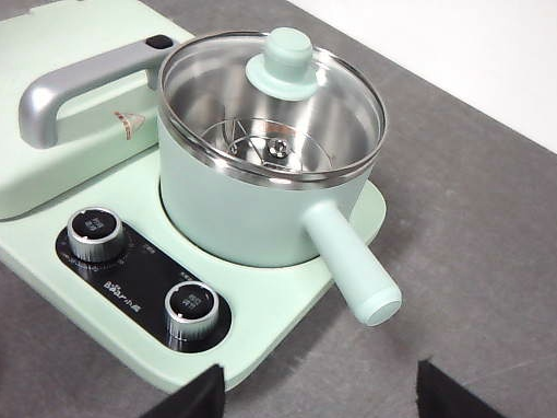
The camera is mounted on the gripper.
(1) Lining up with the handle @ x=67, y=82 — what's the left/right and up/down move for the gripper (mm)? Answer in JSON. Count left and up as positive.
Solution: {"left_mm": 166, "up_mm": 64}
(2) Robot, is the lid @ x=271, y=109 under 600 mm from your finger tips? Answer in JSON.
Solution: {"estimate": true}
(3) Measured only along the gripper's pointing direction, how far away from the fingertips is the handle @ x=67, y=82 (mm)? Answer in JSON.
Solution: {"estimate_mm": 240}
